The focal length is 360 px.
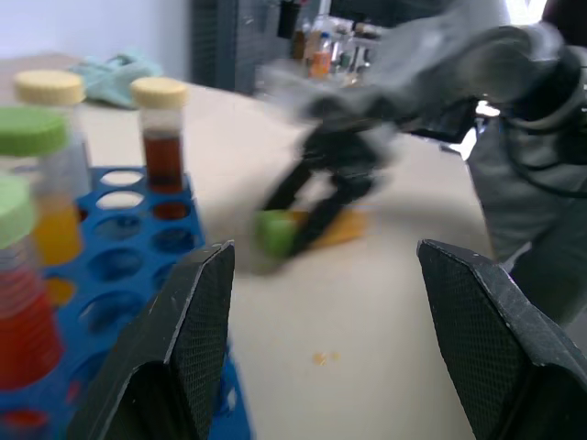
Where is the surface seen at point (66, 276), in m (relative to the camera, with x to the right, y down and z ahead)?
(-0.112, 0.026, 0.178)

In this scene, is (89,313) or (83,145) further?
(83,145)

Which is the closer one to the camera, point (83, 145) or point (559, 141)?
point (83, 145)

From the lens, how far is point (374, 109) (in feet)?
0.81

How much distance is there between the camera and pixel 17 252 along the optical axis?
0.356 ft

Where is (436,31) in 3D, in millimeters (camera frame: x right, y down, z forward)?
(105, -142, 259)

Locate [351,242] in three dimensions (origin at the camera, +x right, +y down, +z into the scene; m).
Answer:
(0.052, 0.016, 0.315)

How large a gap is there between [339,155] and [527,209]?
748mm

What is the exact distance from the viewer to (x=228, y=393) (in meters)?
0.15

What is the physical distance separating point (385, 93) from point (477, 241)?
19.9 centimetres

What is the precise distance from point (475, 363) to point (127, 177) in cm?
28.9

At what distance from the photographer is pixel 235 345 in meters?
0.21

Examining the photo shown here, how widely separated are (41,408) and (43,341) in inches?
0.90

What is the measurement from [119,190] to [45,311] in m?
0.14

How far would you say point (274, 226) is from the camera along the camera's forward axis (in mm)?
266

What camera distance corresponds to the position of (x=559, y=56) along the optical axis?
0.25 meters

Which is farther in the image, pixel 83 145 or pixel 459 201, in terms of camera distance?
pixel 459 201

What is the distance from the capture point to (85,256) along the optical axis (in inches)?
7.56

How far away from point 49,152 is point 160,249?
0.258 feet

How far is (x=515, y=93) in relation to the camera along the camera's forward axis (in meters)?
0.26

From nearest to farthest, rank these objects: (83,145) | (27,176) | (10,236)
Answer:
(10,236) → (27,176) → (83,145)

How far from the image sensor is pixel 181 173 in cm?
25.9

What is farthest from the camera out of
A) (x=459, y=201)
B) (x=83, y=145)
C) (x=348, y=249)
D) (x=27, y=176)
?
(x=459, y=201)
